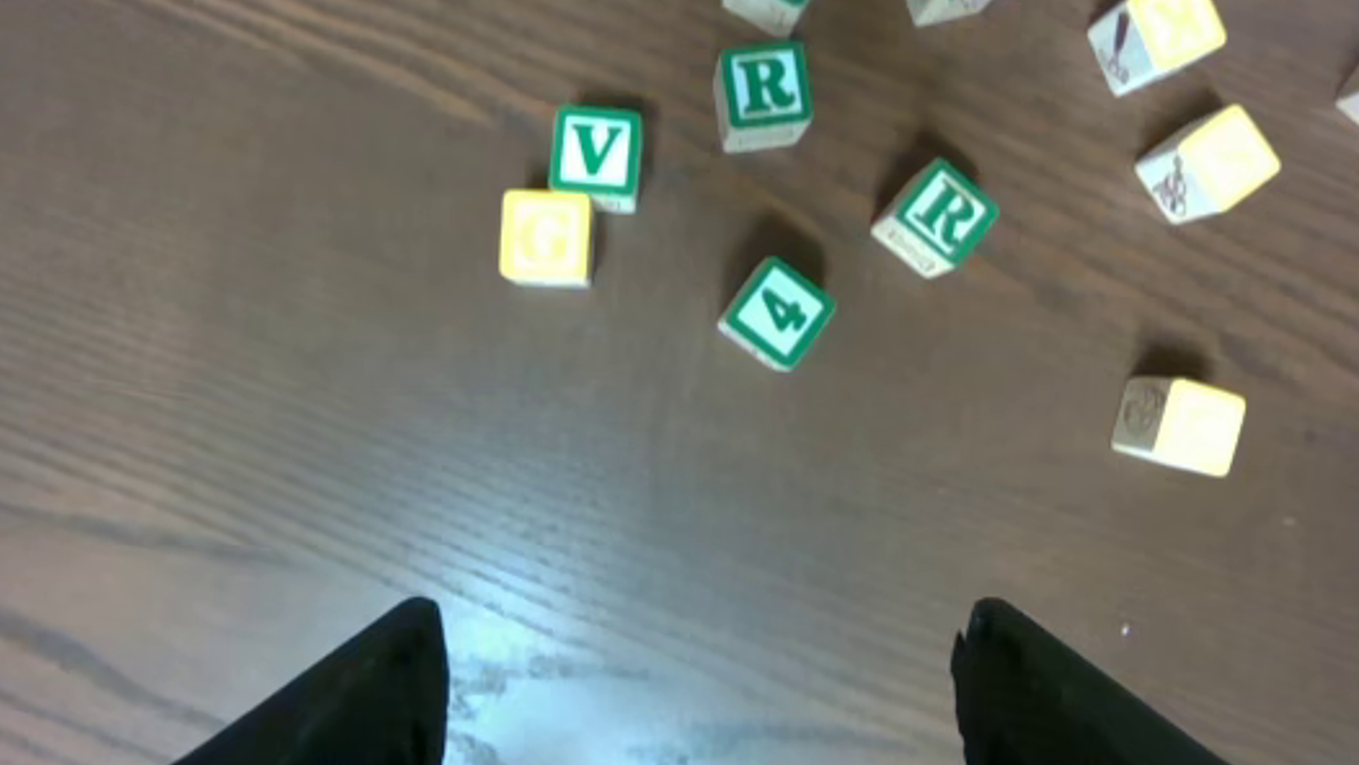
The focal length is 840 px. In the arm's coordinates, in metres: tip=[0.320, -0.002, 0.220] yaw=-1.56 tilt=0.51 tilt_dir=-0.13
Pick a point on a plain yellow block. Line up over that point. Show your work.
Plain yellow block: pixel (543, 218)
Spot straight below the gripper: (645, 463)
Offset right in the image: about -0.037 m
Offset up in the image: about 0.087 m
Image right, in the arm's axes = (cos(yaw), sin(yaw)) = (cos(-1.56), sin(-1.56)) = (0.011, -1.000)
Image up, in the arm's axes = (-sin(yaw), cos(yaw)) = (1.000, 0.011)
Move = offset right * image right + offset up * image up = -0.037 * (0.011, -1.000) + 0.087 * (1.000, 0.011) = (0.087, 0.038) m
Target = tip + move = (0.320, -0.002) + (0.087, 0.038) = (0.407, 0.036) m
Length of the move = sqrt(0.087^2 + 0.038^2) = 0.095 m
Lined up before moving (within 0.02 m)? 0.095 >= 0.02, so no
